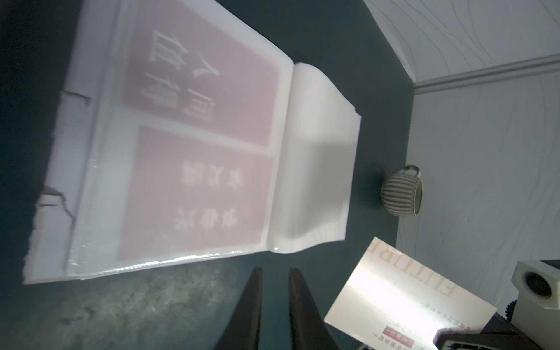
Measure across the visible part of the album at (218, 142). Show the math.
Real span ≈ 39.8 cm
Edges: (54, 142), (357, 142)
Span in the image = 357 - 54 = 303 px
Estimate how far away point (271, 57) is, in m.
0.228
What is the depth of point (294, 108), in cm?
25.5
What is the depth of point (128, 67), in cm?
14.3
